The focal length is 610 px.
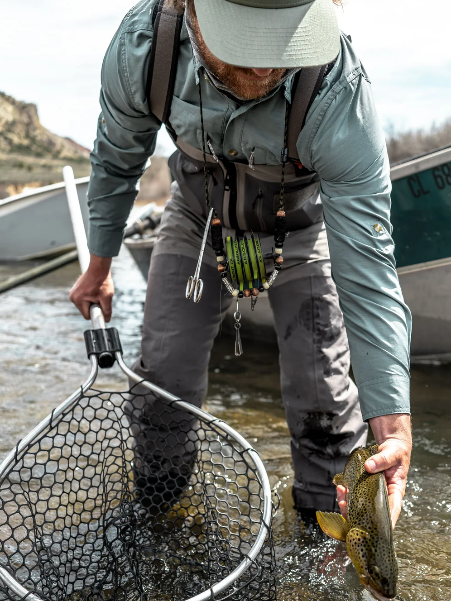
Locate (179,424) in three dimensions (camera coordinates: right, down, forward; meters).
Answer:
(-0.18, 0.49, 2.46)

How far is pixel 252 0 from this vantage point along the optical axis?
1.60 meters

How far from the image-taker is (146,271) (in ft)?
18.1

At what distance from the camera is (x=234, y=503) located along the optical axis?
288 centimetres

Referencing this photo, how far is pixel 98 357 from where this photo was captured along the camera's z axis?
240 cm

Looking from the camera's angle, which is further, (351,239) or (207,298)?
(207,298)

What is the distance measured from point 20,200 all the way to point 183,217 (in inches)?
272

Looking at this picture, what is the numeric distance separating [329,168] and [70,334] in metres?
4.43

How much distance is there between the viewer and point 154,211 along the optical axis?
7505mm

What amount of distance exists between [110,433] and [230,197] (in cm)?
195

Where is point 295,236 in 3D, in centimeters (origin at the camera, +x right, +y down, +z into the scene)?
(28, -26, 243)

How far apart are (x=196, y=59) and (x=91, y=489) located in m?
2.02

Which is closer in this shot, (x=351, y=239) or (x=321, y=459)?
(x=351, y=239)

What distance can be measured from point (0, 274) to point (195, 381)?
7353 mm

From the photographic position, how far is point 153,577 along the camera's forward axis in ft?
7.54

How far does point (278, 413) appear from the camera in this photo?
158 inches

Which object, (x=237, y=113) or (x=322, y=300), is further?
(x=322, y=300)

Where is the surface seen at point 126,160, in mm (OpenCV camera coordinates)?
(-391, -550, 2405)

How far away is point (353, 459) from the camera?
1.65m

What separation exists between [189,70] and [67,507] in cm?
178

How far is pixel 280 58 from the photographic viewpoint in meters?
1.58
